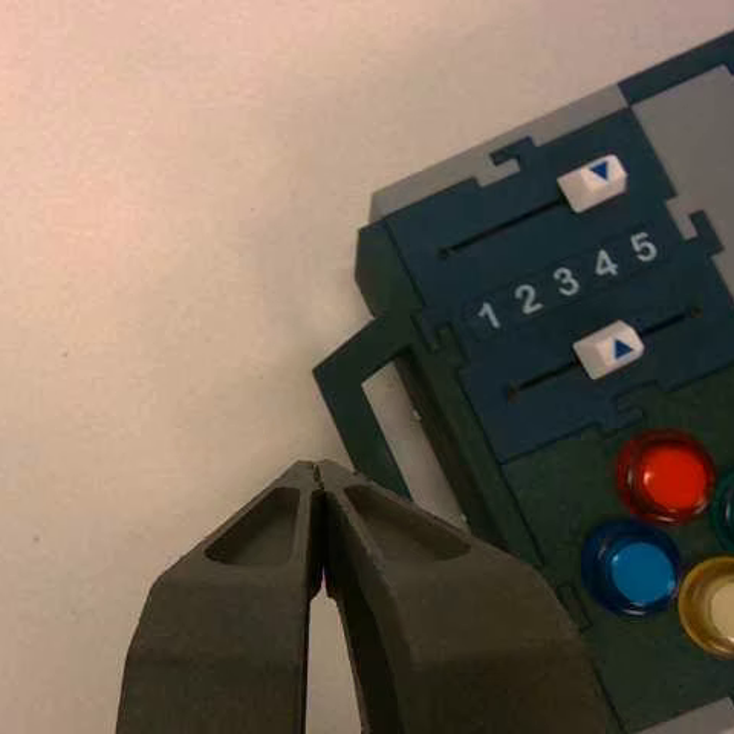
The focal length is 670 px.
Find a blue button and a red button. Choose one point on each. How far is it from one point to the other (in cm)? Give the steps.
Blue button: pixel (641, 572), depth ≈ 21.8 cm
Red button: pixel (675, 477), depth ≈ 21.9 cm
Gap in the image plane ≈ 3.3 cm
Depth gap = 21.9 - 21.8 = 0.1 cm
Distance = √(gap in the image plane² + depth gap²) = √(3.3² + 0.1²) = 3.3 cm
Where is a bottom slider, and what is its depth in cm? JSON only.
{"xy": [609, 350], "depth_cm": 21.9}
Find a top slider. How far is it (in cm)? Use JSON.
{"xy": [592, 184], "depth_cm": 22.4}
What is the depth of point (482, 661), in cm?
7.0
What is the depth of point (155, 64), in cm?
35.1
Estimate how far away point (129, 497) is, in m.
0.33
